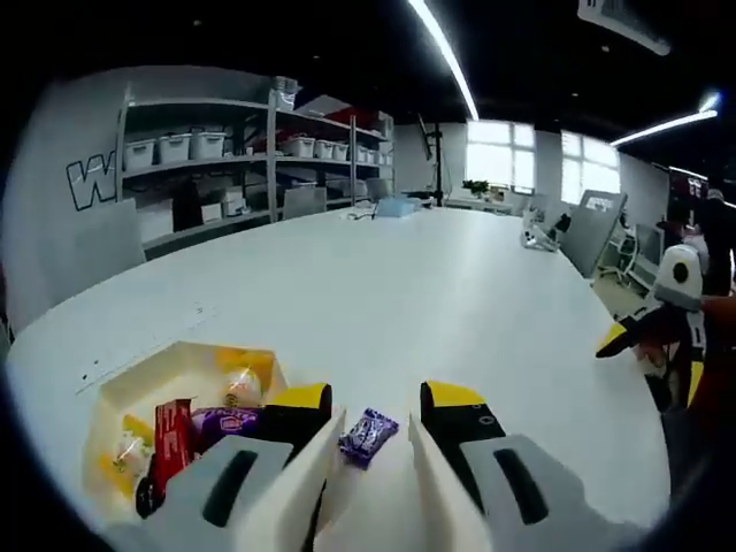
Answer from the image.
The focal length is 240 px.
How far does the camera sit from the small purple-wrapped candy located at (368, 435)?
about 13.4 cm
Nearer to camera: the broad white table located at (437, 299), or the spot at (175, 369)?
the spot at (175, 369)
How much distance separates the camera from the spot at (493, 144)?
about 426.2 cm
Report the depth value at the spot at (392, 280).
about 40.5 cm
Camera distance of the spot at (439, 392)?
about 8.9 cm
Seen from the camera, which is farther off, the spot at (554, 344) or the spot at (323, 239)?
the spot at (323, 239)
